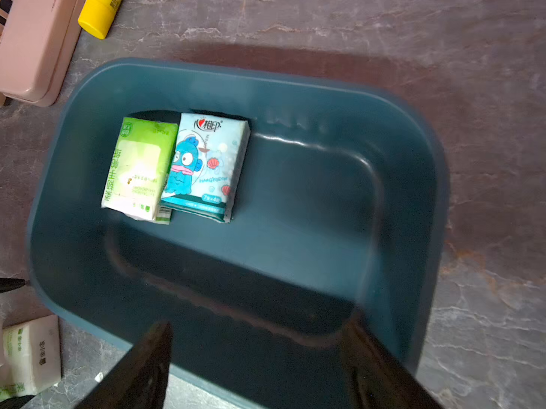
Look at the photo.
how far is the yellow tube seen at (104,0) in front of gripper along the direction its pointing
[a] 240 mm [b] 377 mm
a
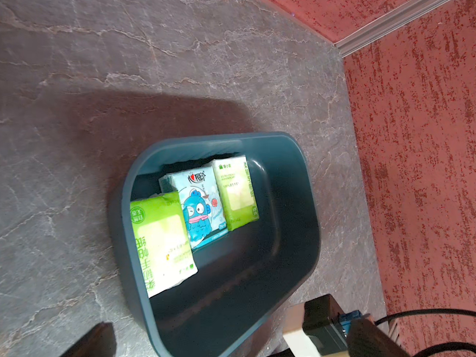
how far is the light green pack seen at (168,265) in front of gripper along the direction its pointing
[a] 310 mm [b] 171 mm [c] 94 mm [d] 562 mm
c
